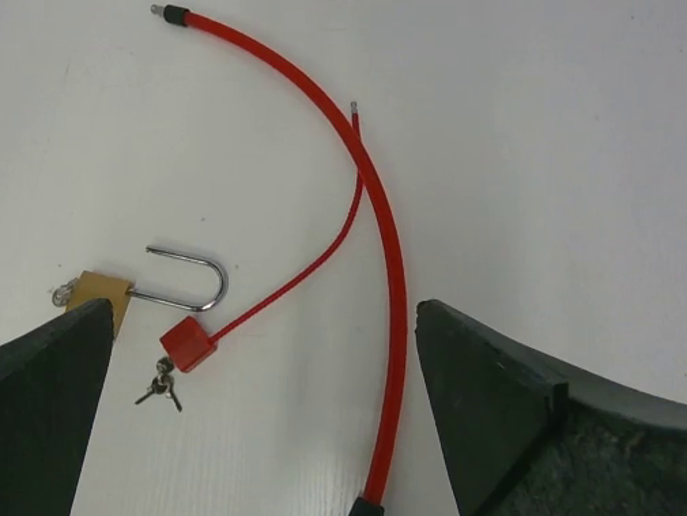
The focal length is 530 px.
- How far apart are the jaw tips and the keys @ (159, 385)? Tell me briefly.
- About 297 millimeters from the keys @ (159, 385).
- How far is the red block @ (185, 343) from my fingertips? Tell me briefly.
- I estimate 274 millimeters.
